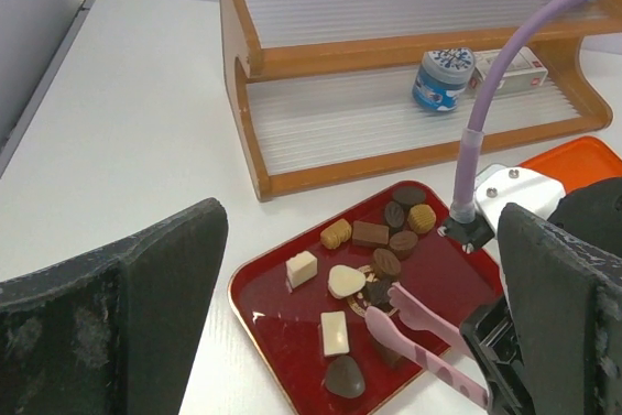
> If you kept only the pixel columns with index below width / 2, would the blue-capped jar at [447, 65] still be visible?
no
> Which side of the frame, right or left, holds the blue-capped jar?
right
